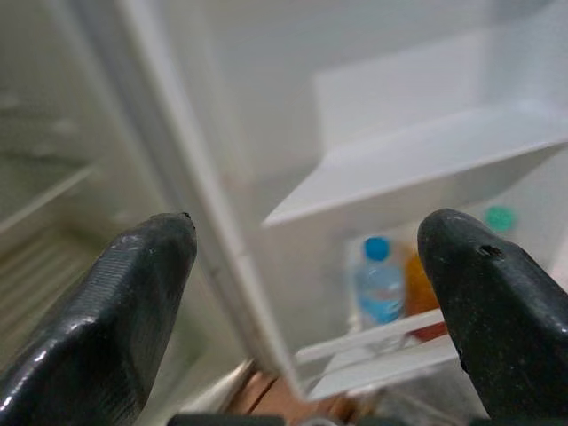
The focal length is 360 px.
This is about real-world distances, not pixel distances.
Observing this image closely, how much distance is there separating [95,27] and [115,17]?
0.023 m

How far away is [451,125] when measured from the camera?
0.362 m

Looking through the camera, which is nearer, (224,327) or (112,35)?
(112,35)

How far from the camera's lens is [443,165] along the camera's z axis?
338mm

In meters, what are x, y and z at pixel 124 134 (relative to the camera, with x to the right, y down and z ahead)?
(-0.134, -0.065, 0.303)

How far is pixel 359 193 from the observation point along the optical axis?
0.345m

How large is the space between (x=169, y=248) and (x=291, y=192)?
0.925ft

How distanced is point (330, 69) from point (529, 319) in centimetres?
29.5

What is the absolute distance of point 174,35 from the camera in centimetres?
25.2

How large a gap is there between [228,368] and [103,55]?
486 millimetres

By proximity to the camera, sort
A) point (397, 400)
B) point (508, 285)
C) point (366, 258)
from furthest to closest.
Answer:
point (397, 400) → point (366, 258) → point (508, 285)

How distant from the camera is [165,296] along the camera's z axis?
80mm

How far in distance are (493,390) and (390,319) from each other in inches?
16.62

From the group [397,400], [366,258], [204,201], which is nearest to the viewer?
[204,201]

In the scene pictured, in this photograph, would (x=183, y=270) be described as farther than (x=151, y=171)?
No

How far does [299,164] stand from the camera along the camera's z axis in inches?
14.11

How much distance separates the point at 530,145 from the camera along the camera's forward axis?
32.8 centimetres

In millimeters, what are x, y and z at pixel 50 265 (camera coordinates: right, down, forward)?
(-349, 79, 538)

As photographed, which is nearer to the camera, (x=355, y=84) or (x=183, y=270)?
(x=183, y=270)

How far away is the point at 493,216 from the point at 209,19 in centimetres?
37.2

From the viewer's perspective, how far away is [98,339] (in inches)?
2.26

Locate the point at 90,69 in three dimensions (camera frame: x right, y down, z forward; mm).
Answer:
(-147, -108, 273)

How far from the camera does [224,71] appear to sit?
0.291 meters
